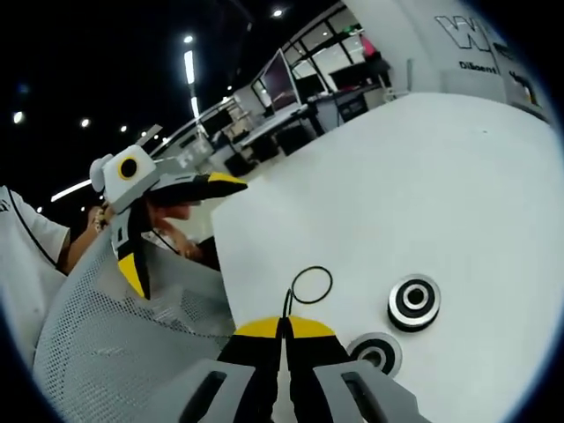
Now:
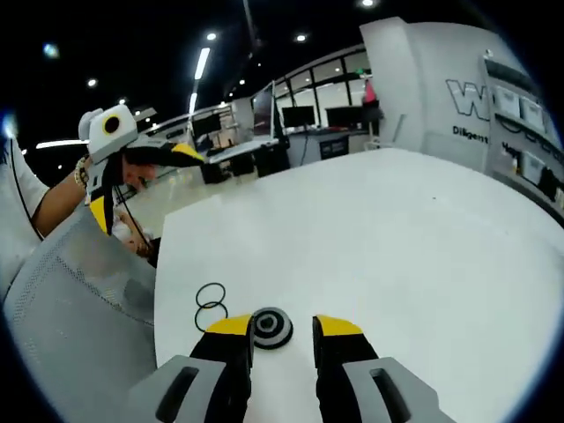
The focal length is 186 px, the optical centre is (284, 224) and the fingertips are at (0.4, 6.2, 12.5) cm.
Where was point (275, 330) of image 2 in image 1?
[426, 306]
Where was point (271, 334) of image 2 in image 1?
[422, 311]
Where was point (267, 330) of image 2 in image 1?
[416, 306]
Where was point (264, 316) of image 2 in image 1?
[409, 288]
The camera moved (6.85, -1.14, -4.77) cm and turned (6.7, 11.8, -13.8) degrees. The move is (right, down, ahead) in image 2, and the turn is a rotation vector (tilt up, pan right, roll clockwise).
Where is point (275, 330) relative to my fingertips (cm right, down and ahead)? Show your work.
Same point in image 1: (426, 306)
Lens distortion: too large to triangulate
Depth ≈ 14.7 cm
Right of the camera ≈ -0.8 cm
Down from the camera ≈ 9.5 cm
Offset = (right, down, depth) − fingertips = (-0.8, 9.5, 14.7) − (0.4, 6.2, 12.5) = (-1.2, 3.3, 2.2) cm
Between the fingers? no
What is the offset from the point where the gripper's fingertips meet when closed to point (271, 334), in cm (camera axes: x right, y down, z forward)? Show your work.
Same point in image 1: (422, 311)
Lens distortion: too large to triangulate
Depth ≈ 14.5 cm
Right of the camera ≈ -1.1 cm
Down from the camera ≈ 9.8 cm
Offset = (right, down, depth) − fingertips = (-1.1, 9.8, 14.5) − (0.4, 6.2, 12.5) = (-1.5, 3.6, 2.0) cm
Between the fingers? no
